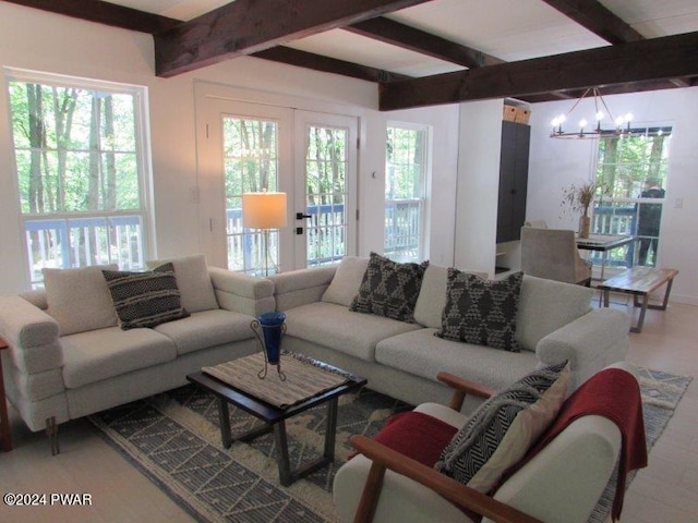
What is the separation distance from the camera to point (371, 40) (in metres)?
4.07

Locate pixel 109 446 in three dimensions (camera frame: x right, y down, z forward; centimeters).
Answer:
(-122, 95, 254)

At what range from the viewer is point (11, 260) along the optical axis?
10.2 ft

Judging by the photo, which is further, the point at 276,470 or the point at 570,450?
the point at 276,470

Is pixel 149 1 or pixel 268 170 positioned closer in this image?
pixel 149 1

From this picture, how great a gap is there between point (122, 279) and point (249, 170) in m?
1.60

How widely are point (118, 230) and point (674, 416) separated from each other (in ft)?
12.7

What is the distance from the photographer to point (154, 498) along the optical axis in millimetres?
2121

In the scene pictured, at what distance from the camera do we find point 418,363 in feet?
8.70

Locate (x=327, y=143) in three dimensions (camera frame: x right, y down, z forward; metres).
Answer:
(-0.21, -1.17, 4.91)

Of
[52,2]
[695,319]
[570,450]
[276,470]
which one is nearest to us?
[570,450]

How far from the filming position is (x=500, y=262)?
24.0 feet

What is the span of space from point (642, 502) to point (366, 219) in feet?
12.1

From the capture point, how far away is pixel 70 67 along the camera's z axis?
3219 mm

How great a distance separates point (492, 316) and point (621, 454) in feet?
4.83

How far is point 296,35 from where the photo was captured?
267 centimetres

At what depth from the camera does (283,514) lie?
2018mm

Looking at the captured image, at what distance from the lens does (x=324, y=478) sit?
7.44ft

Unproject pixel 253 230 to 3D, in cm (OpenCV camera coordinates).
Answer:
(-85, -28, 440)

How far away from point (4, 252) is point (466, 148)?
16.6ft

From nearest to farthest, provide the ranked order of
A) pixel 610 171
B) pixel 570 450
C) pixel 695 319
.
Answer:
1. pixel 570 450
2. pixel 695 319
3. pixel 610 171

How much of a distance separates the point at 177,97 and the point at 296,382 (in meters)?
2.53

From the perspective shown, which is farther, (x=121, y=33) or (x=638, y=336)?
(x=638, y=336)
